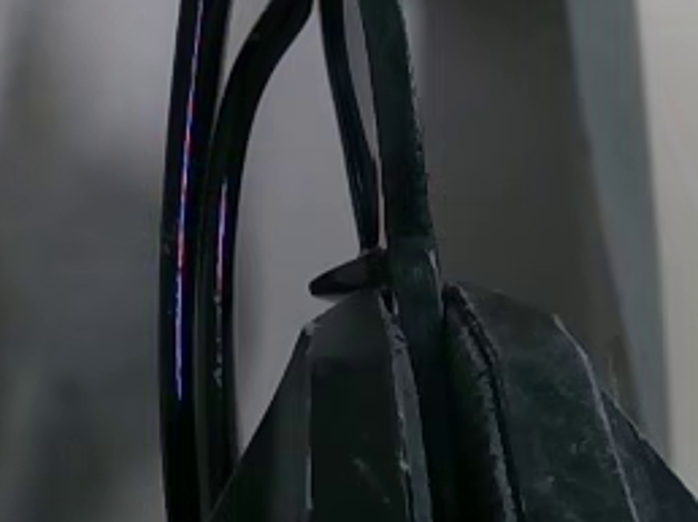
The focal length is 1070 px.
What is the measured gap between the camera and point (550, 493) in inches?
2.55

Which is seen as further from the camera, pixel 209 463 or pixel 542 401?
pixel 209 463

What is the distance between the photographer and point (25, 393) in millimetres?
143

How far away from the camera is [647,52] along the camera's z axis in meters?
0.184

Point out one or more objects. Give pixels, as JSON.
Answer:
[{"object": "glasses", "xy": [242, 93]}]

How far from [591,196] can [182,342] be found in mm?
87

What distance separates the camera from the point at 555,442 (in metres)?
0.068

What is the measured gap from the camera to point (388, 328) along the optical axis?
0.265 feet

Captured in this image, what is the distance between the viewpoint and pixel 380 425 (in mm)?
70

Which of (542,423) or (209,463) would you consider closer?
(542,423)

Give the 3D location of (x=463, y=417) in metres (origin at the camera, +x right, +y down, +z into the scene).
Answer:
(0.008, 0.011, 0.073)

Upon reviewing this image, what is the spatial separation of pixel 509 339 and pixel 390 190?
0.069 feet

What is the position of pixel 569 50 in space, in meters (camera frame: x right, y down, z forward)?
(0.038, -0.036, 0.184)

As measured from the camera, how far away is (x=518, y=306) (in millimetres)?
83

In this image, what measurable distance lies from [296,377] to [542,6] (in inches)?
5.16

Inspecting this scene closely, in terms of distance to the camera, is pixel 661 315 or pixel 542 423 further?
pixel 661 315

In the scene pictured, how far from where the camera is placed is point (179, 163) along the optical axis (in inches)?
4.41
